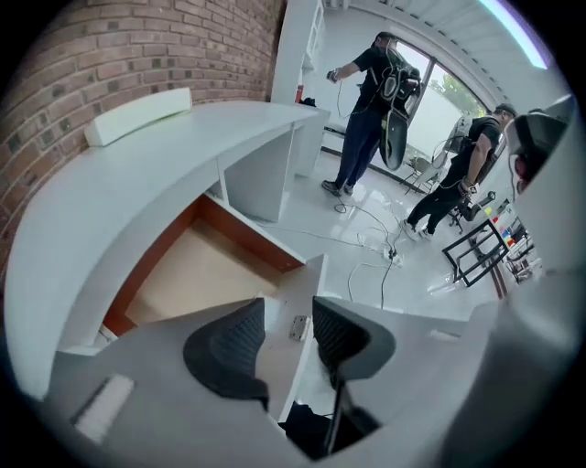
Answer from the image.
Q: Estimate depth: point (307, 292). In cm, please. Just the number.
A: 24.2
Q: What's the z-distance of point (292, 285) from the camera? In cm, please. Just the number.
A: 29.8
Q: Identify the one closer to the camera: point (264, 226) or point (355, 175).
A: point (264, 226)
Q: Please give distance of point (386, 205) from point (307, 292). In cm, please. Just the number.
A: 191.6
Q: Say which is more distant from the camera: point (386, 205) or point (254, 127).
A: point (386, 205)
Q: Estimate how far from the lens point (317, 207) is. In cm, please. Just the number.
A: 127.0
Q: How far apart, point to point, are point (292, 285) and point (317, 207)? In cm, please. Just the number.
A: 106.5
